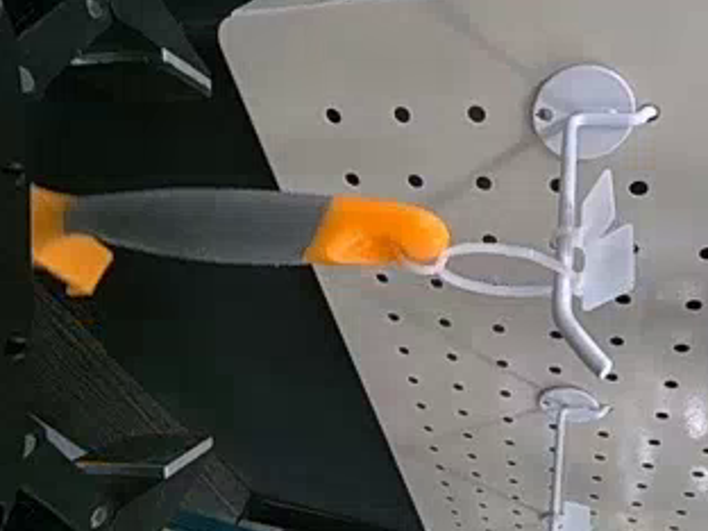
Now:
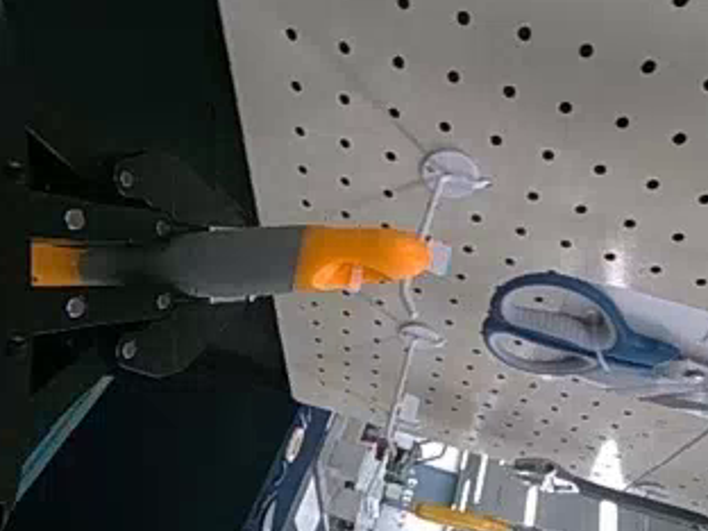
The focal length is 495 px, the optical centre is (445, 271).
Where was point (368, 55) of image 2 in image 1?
[468, 326]
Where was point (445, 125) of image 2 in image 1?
[555, 367]
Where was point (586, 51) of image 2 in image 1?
[693, 301]
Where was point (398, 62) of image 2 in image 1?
[497, 325]
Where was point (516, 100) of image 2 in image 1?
[625, 347]
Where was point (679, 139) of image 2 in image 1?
out of view
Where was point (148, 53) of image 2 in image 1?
[273, 326]
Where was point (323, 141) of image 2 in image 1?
[436, 386]
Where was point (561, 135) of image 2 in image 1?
[682, 368]
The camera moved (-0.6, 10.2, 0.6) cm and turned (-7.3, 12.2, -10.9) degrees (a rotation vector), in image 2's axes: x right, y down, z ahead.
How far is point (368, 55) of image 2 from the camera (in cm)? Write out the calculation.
In image 1: (468, 326)
Lens distortion: small
Without the rotation = (468, 326) rotated by (7.3, -12.2, 10.9) degrees = (358, 256)
Shift in y = 256 - 55 = 201 px
Pixels from centre = 256 - 271 = -15 px
Depth = (focal length * move down - pixels from centre * move ahead) / shift = (495 * 10.2 - (-15) * 0.6) / 201 = (5049 - (-9)) / 201 = 5058 / 201 = 25.2 cm
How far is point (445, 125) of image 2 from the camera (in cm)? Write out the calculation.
In image 1: (555, 367)
Lens distortion: small
Without the rotation = (555, 367) rotated by (7.3, -12.2, 10.9) degrees = (434, 310)
Shift in y = 310 - 125 = 185 px
Pixels from centre = 310 - 271 = 39 px
Depth = (focal length * move down - pixels from centre * move ahead) / shift = (495 * 10.2 - 39 * 0.6) / 185 = (5049 - 23.4) / 185 = 5025.6 / 185 = 27.2 cm
